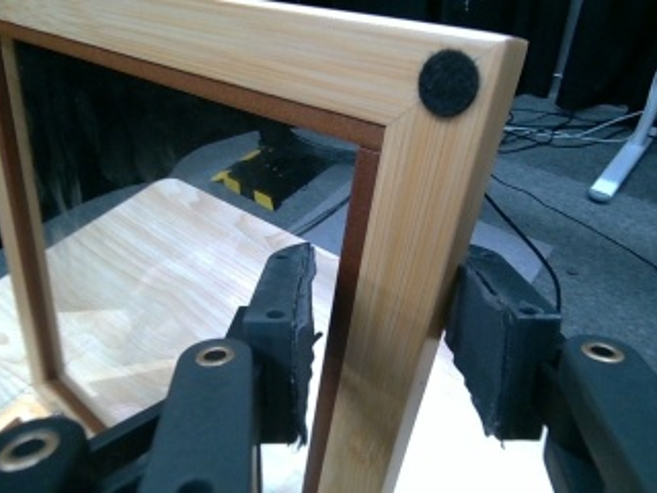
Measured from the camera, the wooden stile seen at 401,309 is 82 millimetres away.
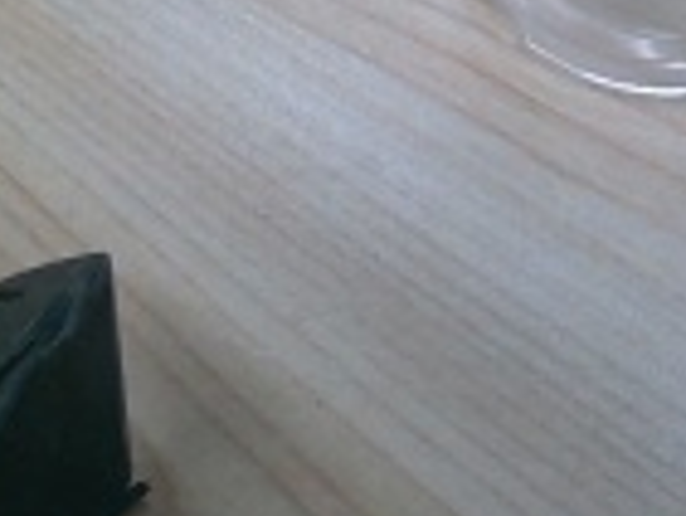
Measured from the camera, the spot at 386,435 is 104 millimetres away.
